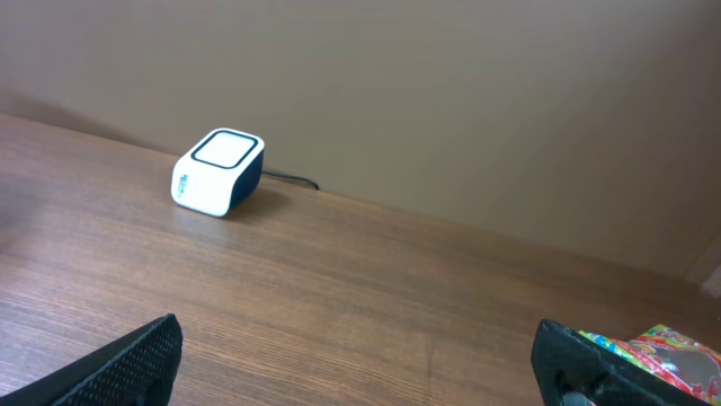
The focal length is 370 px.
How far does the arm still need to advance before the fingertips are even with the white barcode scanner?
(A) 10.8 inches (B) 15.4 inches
B
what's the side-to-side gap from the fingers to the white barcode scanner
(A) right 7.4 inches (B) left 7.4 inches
B
